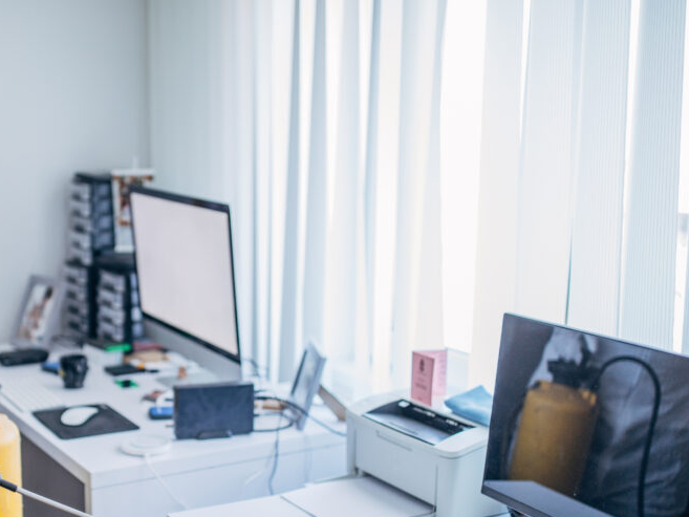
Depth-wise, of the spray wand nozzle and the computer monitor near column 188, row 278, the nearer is the spray wand nozzle.
